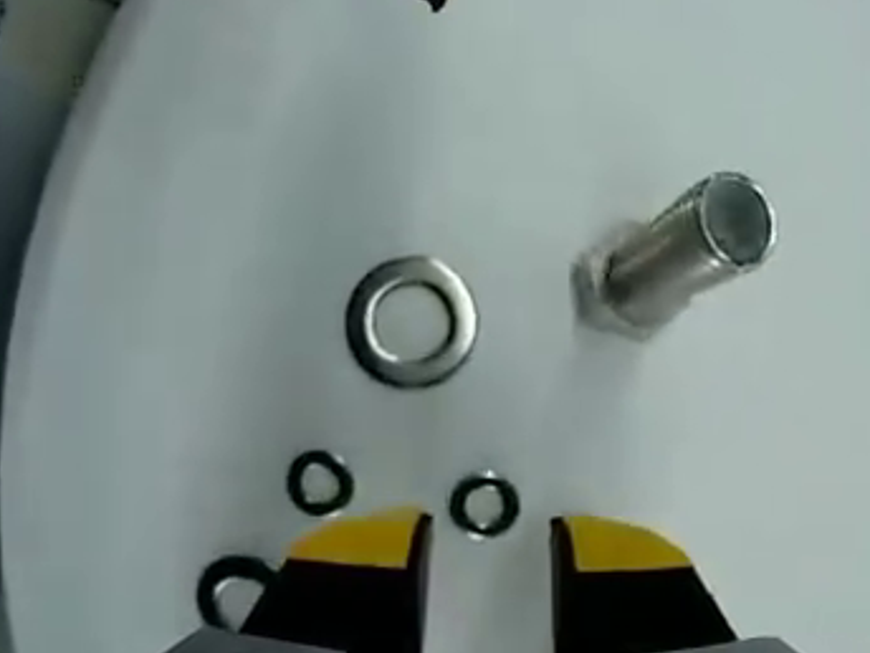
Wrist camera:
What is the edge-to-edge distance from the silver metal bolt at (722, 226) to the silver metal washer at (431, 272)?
1.1in
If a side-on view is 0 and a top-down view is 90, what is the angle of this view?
83 deg
